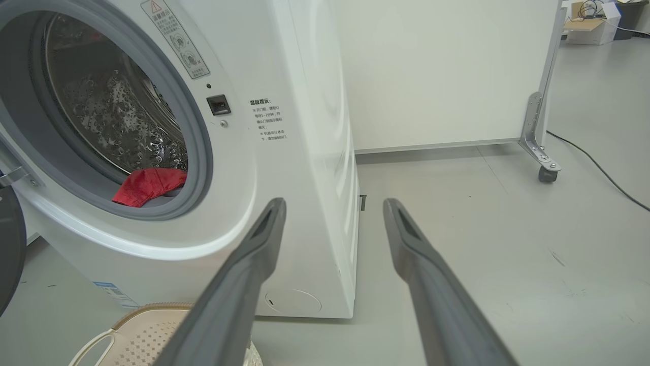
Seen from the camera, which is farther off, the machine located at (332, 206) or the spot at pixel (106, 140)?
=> spot at pixel (106, 140)
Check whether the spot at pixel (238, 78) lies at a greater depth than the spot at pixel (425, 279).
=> yes
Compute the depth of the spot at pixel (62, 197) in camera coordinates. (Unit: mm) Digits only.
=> 396
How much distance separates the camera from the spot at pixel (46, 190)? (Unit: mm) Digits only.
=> 391
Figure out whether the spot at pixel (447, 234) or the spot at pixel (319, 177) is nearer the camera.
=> spot at pixel (319, 177)
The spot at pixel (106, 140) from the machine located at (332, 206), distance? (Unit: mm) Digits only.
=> 446
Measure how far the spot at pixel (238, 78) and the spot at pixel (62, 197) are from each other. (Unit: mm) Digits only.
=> 409
